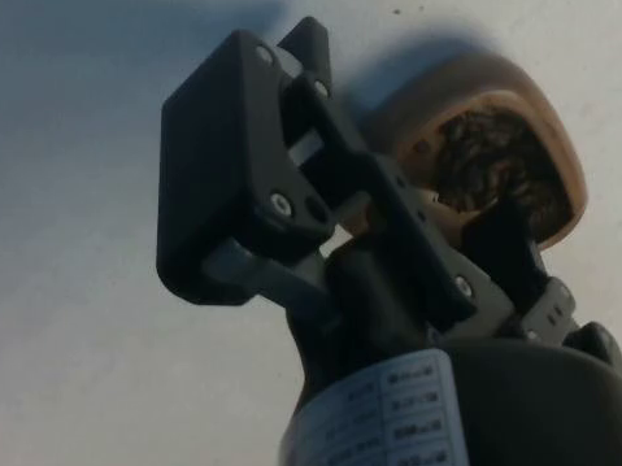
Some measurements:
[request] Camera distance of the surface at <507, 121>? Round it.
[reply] 26 centimeters
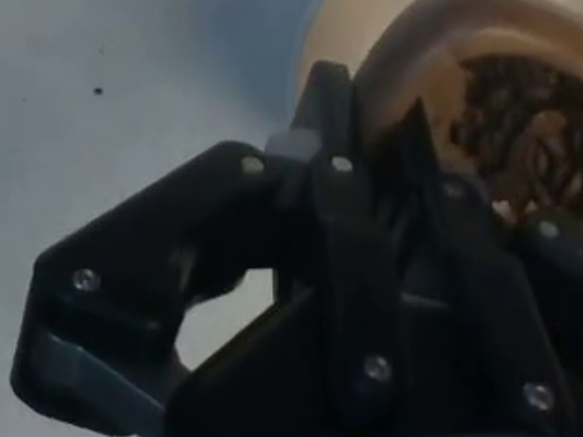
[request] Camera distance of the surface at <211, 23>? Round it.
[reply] 37 centimeters
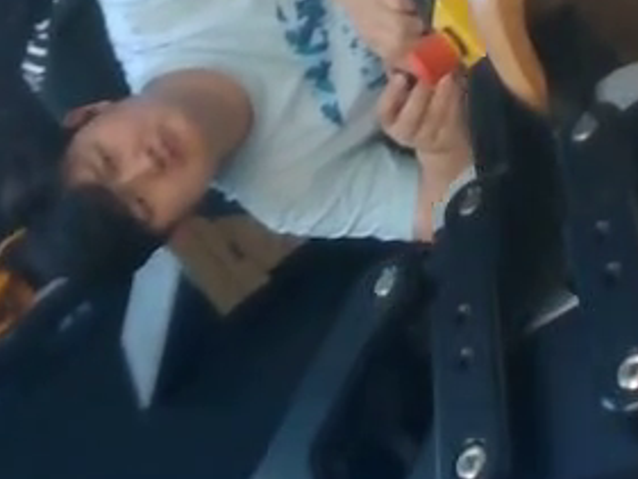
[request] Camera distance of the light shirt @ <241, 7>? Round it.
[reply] 170 centimeters
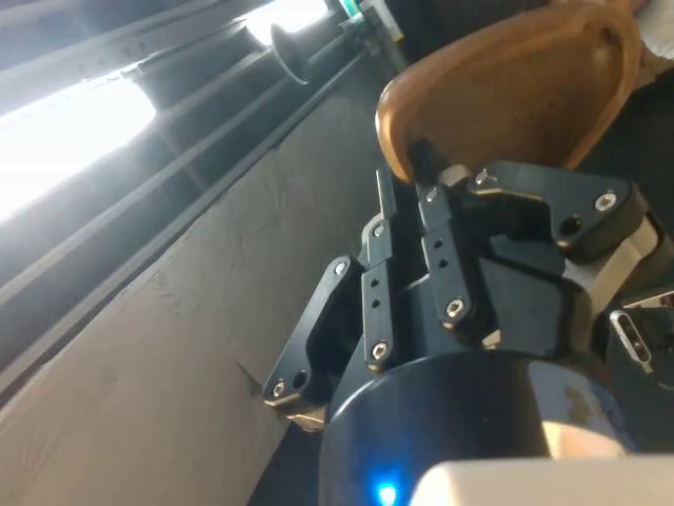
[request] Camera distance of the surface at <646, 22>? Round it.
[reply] 156 centimeters
